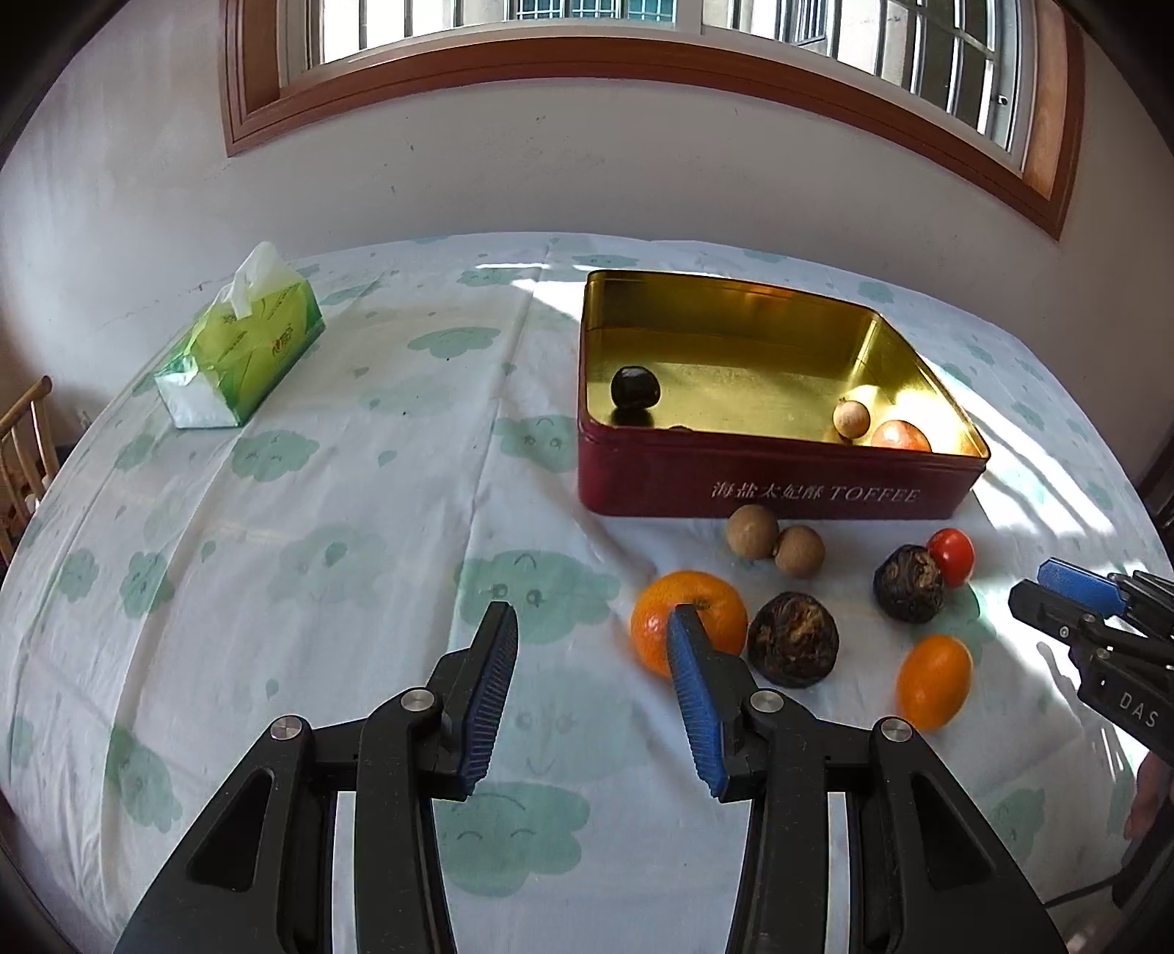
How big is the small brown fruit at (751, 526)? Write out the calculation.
Real size ≈ 2.4 cm
Opposite edges: (751, 504), (751, 559)
Size in pixels = 559 − 504 = 55 px
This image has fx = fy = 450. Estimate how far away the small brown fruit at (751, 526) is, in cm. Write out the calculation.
Distance = focal length × real size ÷ size in pixels = 450 × 2.4 ÷ 55 = 19.6 cm
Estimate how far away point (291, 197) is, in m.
0.510
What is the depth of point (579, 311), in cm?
34.4
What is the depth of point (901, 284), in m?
0.575
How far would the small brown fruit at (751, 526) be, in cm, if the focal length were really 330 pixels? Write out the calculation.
Distance = focal length × real size ÷ size in pixels = 330 × 2.4 ÷ 55 = 14.4 cm
